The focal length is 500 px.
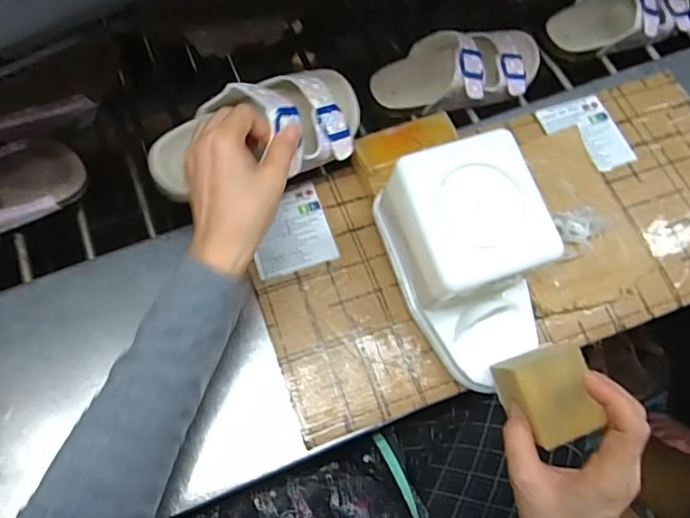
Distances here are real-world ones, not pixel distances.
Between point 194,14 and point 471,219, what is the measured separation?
0.421 metres

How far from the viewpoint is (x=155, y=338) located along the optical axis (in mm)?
330

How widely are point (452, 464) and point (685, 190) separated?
1.169ft

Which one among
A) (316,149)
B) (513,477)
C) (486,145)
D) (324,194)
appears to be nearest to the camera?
(513,477)

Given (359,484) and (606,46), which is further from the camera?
(606,46)

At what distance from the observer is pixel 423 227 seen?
36.4 cm

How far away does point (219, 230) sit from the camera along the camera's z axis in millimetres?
338

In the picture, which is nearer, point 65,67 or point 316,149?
point 316,149

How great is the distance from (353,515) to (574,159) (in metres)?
0.399

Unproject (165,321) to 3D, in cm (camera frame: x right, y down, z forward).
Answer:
(-12.1, 4.1, 33.1)

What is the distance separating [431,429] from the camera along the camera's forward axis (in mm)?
530

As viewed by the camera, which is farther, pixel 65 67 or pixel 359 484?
pixel 65 67

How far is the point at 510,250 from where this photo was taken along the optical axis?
370mm

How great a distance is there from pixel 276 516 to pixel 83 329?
243 millimetres

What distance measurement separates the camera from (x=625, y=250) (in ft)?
1.572

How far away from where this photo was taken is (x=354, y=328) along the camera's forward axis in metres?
0.442

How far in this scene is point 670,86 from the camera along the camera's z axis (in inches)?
22.16

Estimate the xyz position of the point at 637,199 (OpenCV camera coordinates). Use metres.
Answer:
(0.285, -0.058, 0.505)

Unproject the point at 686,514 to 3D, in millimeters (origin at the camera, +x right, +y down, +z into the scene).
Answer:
(728, 545, 1107)

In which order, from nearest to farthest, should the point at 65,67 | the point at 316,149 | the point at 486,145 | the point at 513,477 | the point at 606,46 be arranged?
the point at 513,477, the point at 486,145, the point at 316,149, the point at 65,67, the point at 606,46

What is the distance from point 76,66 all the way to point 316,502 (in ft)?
1.739

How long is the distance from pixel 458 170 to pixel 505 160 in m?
0.037

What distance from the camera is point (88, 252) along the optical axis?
0.507m
